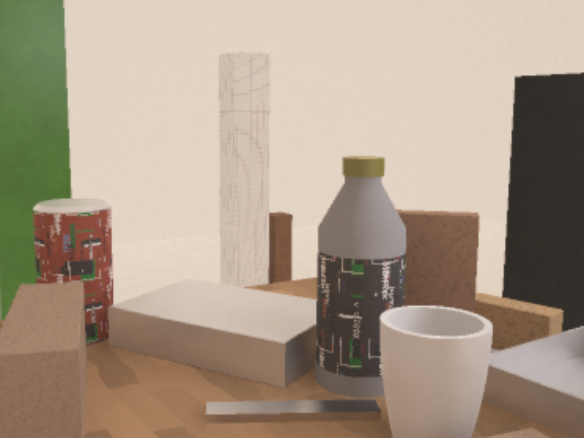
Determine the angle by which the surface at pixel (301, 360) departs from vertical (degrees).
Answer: 0°.
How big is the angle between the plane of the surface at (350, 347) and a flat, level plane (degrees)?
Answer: 90°.
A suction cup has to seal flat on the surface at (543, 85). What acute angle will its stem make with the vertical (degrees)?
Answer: 90°.
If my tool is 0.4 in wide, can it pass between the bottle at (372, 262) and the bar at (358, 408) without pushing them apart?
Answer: Yes.
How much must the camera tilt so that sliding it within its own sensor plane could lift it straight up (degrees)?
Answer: 9°.
